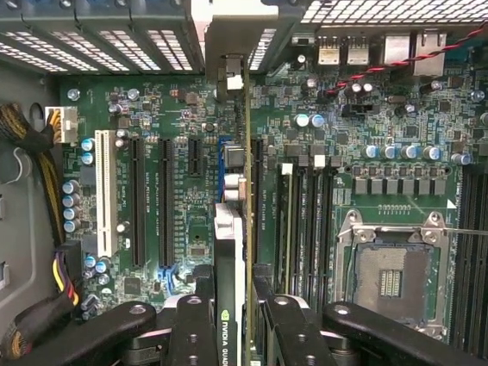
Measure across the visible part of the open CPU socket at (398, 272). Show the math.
Actual span ≈ 7.8 cm
Edges: (334, 268), (446, 275)
Span in the image = √((446 − 334)² + (275 − 268)²) = 112 px
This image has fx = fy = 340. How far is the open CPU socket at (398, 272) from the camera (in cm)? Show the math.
Depth = focal length × actual span ÷ span in the image = 340 × 7.8 ÷ 112 = 23.7 cm
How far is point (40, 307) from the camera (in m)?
0.189
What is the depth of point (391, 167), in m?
0.230
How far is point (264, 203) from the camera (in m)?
0.236
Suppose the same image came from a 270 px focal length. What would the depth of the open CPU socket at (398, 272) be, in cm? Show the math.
Depth = focal length × actual span ÷ span in the image = 270 × 7.8 ÷ 112 = 18.8 cm
